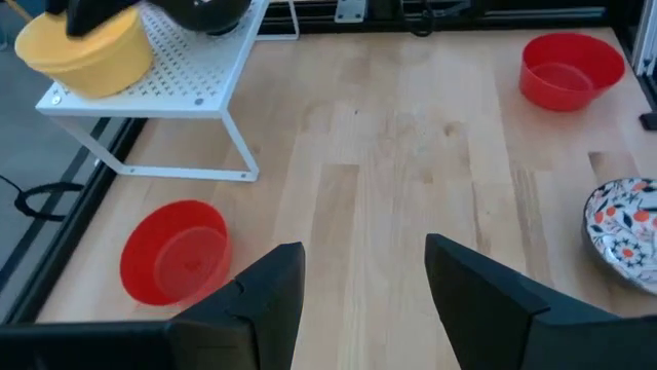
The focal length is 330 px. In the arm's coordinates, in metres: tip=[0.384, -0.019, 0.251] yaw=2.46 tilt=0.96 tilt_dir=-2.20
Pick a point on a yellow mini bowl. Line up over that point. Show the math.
Yellow mini bowl: pixel (97, 63)
Spot straight below the gripper: (363, 358)
Offset right in the picture ≈ -0.238 m
Offset up in the picture ≈ 0.229 m
Picture right, in the arm's axes = (cos(yaw), sin(yaw)) = (cos(2.46), sin(2.46)) = (-0.777, 0.630)
Picture up, in the arm's axes = (-sin(yaw), cos(yaw)) = (-0.630, -0.777)
Move = offset right × picture right + offset up × picture up = -0.238 × (-0.777, 0.630) + 0.229 × (-0.630, -0.777) = (0.041, -0.328) m
Goal = tip + move = (0.384, -0.019) + (0.041, -0.328) = (0.425, -0.347) m
Length of the move = √(0.041² + (-0.328)²) = 0.331 m
Lined up to begin with (within 0.02 m)? 0.331 ≥ 0.02, so no
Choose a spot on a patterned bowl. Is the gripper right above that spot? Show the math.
Patterned bowl: pixel (621, 204)
Spot straight below the gripper: (363, 358)
Offset right in the picture ≈ 0.270 m
Offset up in the picture ≈ 0.132 m
Picture right, in the arm's axes = (cos(yaw), sin(yaw)) = (cos(2.46), sin(2.46)) = (-0.777, 0.630)
Picture up, in the arm's axes = (-sin(yaw), cos(yaw)) = (-0.630, -0.777)
Move = offset right × picture right + offset up × picture up = 0.270 × (-0.777, 0.630) + 0.132 × (-0.630, -0.777) = (-0.293, 0.068) m
Goal = tip + move = (0.384, -0.019) + (-0.293, 0.068) = (0.091, 0.049) m
Length of the move = √((-0.293)² + 0.068²) = 0.301 m
Lined up (within 0.02 m)? 0.301 ≥ 0.02, so no
